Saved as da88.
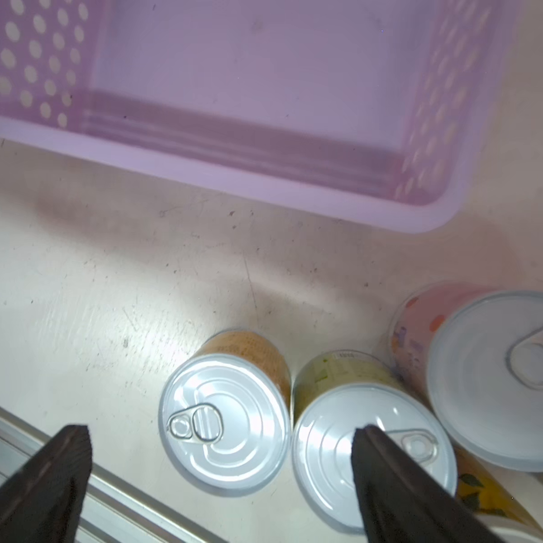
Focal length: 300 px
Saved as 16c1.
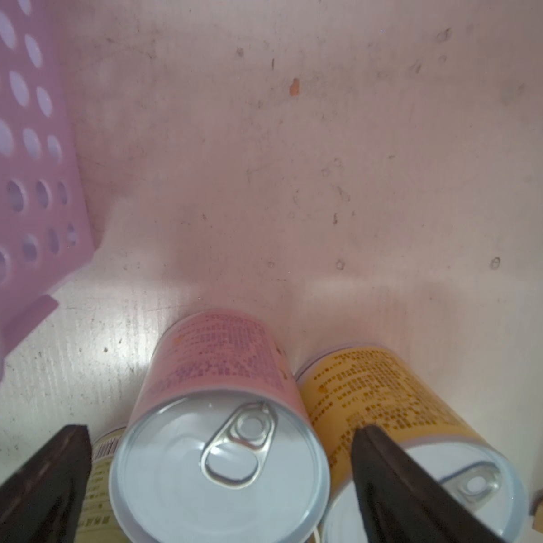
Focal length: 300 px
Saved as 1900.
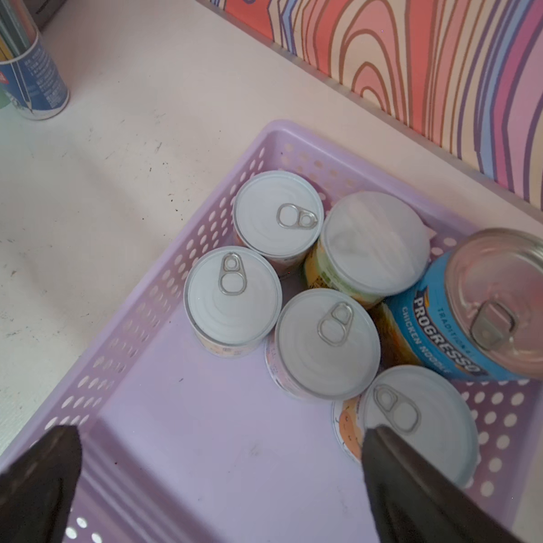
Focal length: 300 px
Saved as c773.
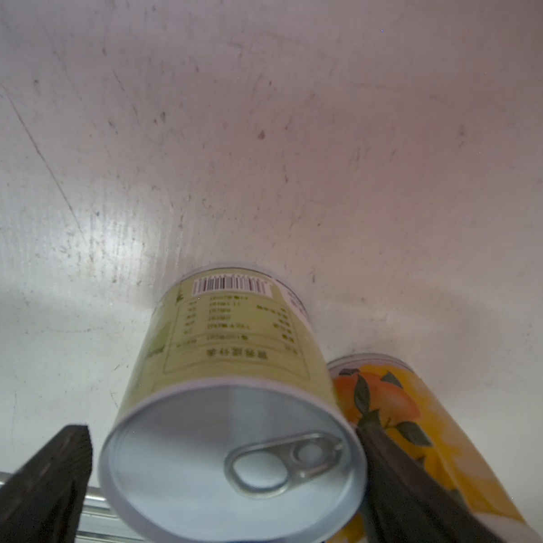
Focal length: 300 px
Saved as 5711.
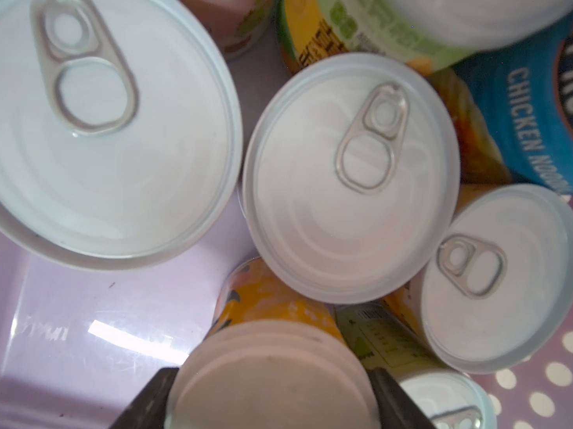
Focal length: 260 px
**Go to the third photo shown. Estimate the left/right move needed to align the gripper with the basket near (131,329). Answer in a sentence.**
Measured left/right from the fingertips, the basket near (131,329) sits 7.5 centimeters left.

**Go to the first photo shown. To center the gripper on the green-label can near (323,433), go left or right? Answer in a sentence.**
In the photo, the green-label can near (323,433) is found to the right of the gripper.

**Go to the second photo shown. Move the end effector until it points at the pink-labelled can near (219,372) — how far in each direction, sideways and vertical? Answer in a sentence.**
Getting the TCP in line with the pink-labelled can near (219,372) takes 0.4 centimeters left and 1.2 centimeters up.

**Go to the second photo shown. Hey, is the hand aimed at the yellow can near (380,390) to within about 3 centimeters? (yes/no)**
No

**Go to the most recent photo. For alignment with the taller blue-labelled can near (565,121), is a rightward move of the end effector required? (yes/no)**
Yes

